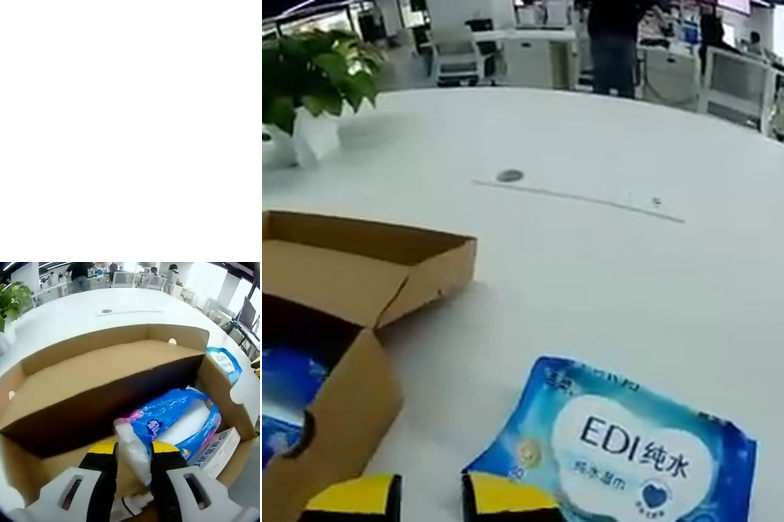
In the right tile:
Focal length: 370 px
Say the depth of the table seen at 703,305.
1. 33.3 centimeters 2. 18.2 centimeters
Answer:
1.
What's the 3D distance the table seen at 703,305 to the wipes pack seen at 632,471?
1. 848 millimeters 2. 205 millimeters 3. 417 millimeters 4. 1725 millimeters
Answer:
2.
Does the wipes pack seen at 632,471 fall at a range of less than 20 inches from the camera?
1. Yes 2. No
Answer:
1.
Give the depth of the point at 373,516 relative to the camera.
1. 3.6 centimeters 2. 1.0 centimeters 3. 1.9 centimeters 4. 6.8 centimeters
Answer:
4.
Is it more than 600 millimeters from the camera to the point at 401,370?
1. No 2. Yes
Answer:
1.
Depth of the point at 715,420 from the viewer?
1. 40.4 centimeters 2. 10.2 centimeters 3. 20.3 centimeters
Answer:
3.
